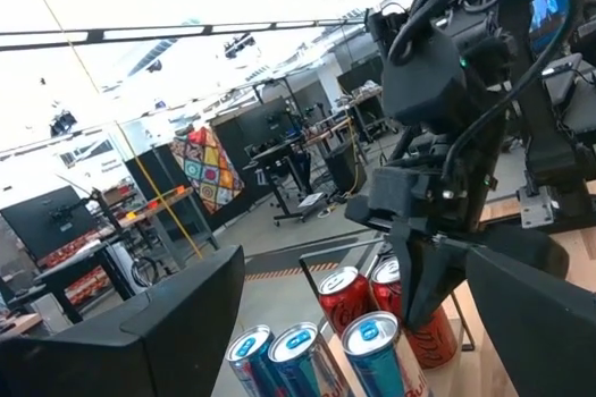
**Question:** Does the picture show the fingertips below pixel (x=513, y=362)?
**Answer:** no

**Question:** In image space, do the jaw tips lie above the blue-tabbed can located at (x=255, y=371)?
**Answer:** yes

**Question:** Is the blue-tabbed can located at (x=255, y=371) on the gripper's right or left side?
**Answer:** left

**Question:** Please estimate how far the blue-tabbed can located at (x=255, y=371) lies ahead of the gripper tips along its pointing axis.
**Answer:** 18.4 cm

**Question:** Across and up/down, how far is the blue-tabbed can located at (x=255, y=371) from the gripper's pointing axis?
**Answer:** left: 7.7 cm and down: 23.0 cm

